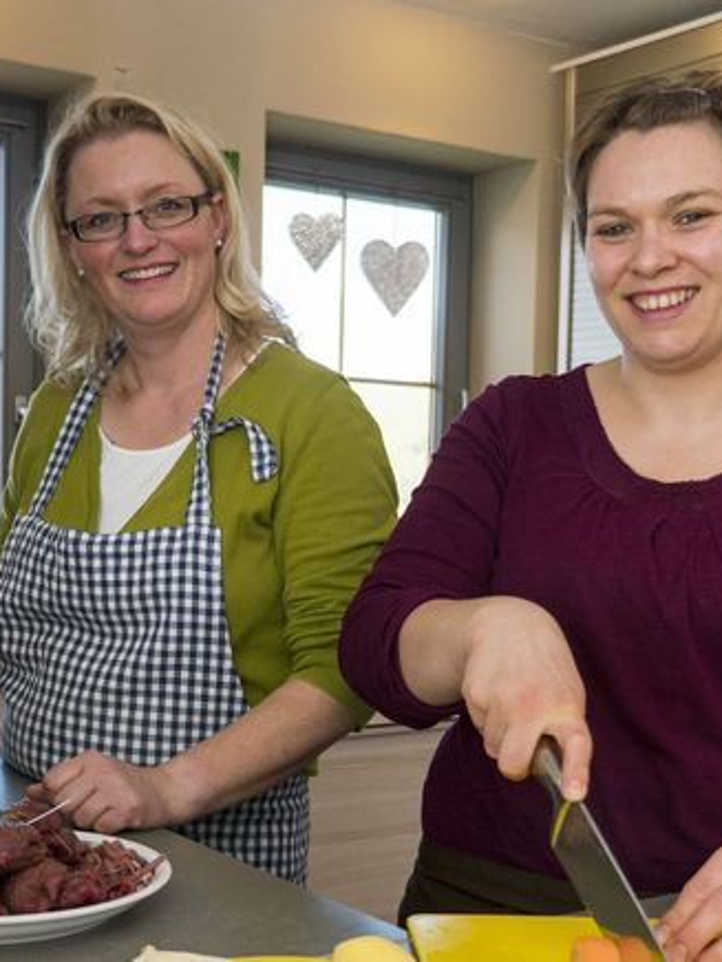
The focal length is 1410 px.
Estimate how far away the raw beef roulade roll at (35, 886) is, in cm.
89.1
